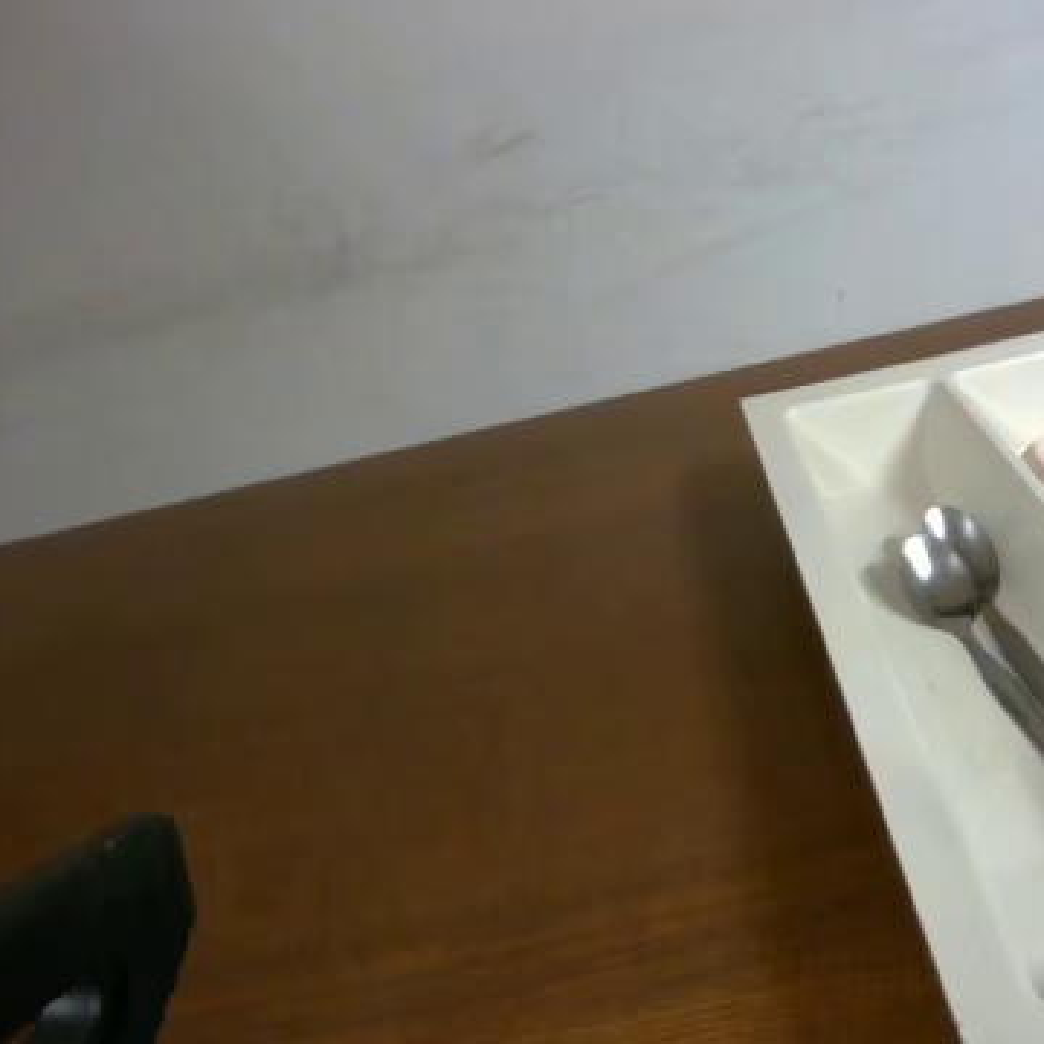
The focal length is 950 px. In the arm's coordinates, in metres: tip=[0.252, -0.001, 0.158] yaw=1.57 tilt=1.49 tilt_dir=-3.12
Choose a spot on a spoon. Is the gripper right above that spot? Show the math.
Spoon: at (949, 526)
Spot straight below the gripper: below the picture
Gap right in the picture ≈ 0.095 m
Gap up in the picture ≈ 0.257 m
Picture right, in the arm's axes = (cos(yaw), sin(yaw)) = (cos(1.57), sin(1.57)) = (0.001, 1.000)
Picture up, in the arm's axes = (-sin(yaw), cos(yaw)) = (-1.000, 0.001)
Move = gap right × picture right + gap up × picture up = 0.095 × (0.001, 1.000) + 0.257 × (-1.000, 0.001) = (-0.257, 0.095) m
Target = tip + move = (0.252, -0.001) + (-0.257, 0.095) = (-0.005, 0.094) m
Length of the move = √((-0.257)² + 0.095²) = 0.274 m
Lined up (within 0.02 m)? 0.274 ≥ 0.02, so no
